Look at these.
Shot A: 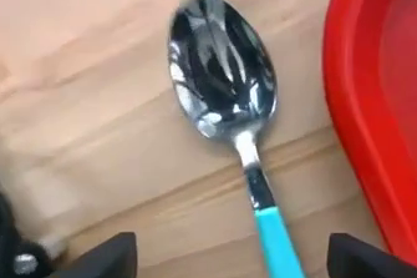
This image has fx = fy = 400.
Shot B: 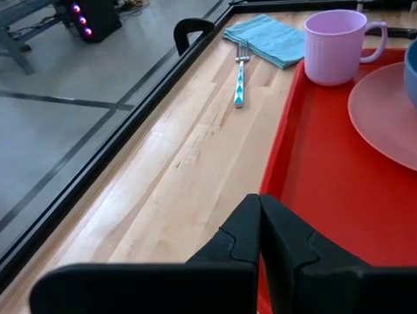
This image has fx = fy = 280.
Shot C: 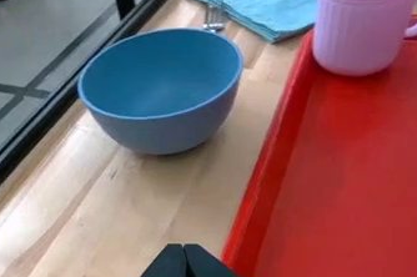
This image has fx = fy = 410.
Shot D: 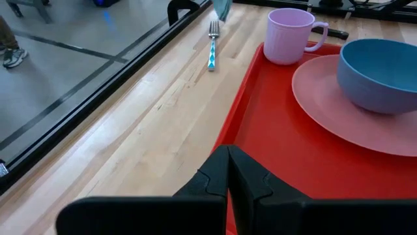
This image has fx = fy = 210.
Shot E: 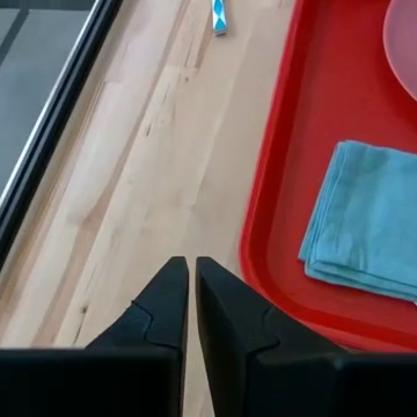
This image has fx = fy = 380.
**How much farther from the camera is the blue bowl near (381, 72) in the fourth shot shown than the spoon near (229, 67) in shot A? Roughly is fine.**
243 mm

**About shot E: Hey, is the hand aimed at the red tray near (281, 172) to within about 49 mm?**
no

